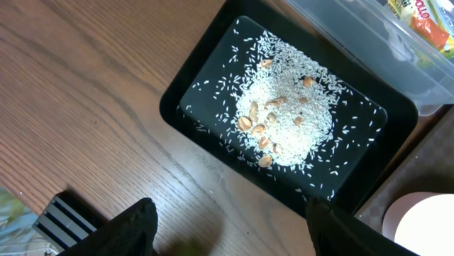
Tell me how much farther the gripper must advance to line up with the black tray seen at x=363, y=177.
16.5 cm along the approach axis.
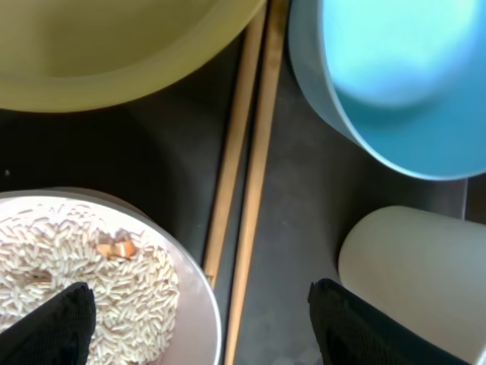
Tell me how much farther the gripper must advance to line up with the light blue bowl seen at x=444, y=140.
6.1 cm along the approach axis.
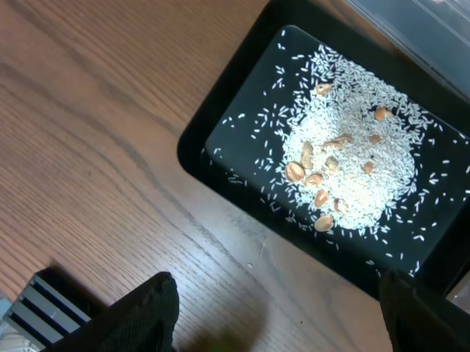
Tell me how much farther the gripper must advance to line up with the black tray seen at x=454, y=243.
17.0 cm along the approach axis.
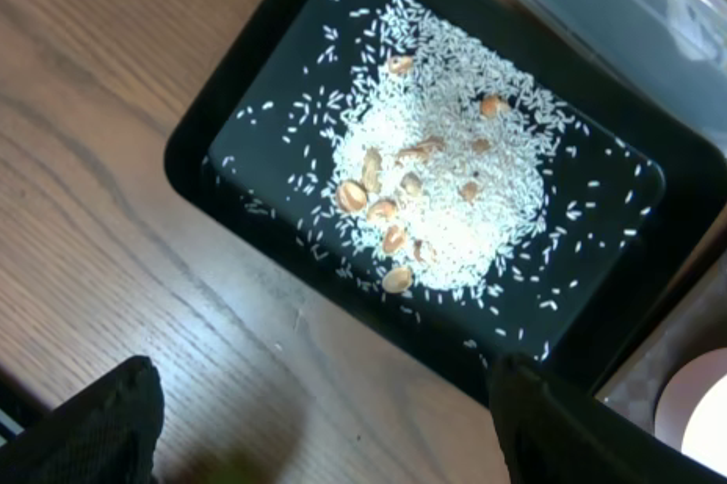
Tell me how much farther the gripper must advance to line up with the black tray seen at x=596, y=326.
16.7 cm along the approach axis.
